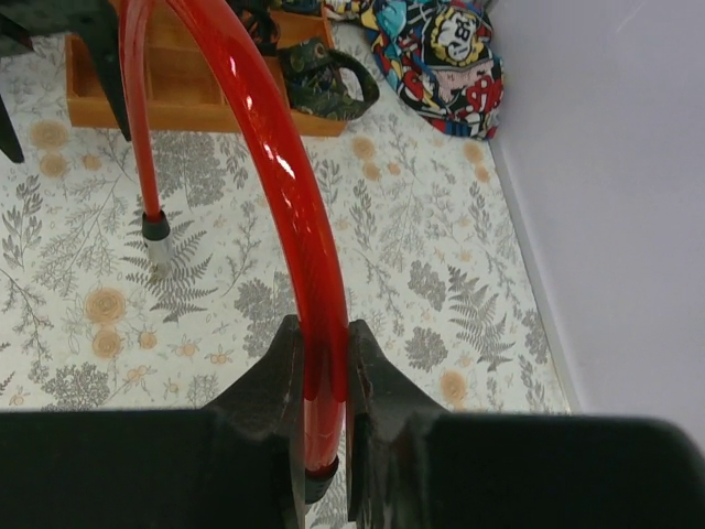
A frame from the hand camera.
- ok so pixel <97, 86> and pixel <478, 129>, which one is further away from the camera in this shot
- Pixel <478, 129>.
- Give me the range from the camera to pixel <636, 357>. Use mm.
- 623 mm.
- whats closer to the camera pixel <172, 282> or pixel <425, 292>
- Pixel <172, 282>.
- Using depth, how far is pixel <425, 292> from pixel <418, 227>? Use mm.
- 98 mm.
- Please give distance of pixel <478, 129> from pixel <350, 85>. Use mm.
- 235 mm.
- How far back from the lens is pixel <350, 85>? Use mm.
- 688 mm.
